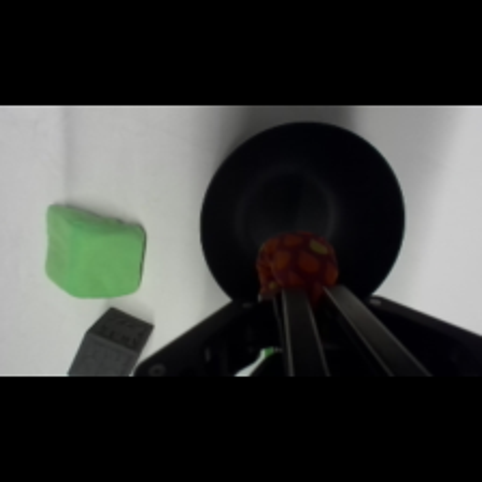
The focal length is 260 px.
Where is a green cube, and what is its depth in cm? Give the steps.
Position in the image: (89, 254)
Edge pixels: (87, 298), (98, 217)
Apparent size = sqrt((98 - 87)^2 + (298 - 217)^2) = 82 px
Physical size: about 8.1 cm
Distance from the camera = focal length * physical size / apparent size = 260 * 8.1 / 82 = 25.7 cm
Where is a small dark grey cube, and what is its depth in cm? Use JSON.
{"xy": [112, 347], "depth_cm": 25.9}
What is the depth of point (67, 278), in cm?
24.8
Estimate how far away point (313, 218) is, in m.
0.28
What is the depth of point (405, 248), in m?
0.29
